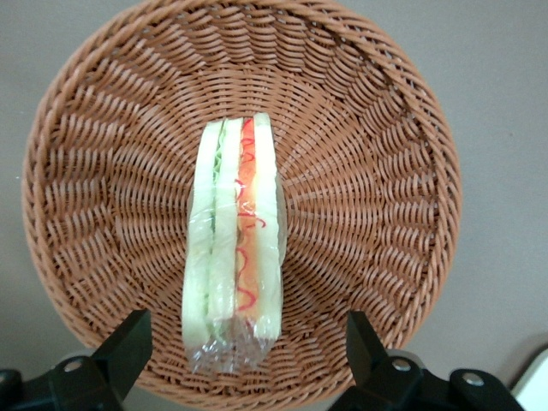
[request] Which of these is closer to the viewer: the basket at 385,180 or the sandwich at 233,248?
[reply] The sandwich
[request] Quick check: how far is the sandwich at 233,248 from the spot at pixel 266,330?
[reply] 1.7 in
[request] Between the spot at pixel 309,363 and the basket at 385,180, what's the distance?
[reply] 6.0 in
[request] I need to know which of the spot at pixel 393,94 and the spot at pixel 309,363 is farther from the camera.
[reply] The spot at pixel 309,363
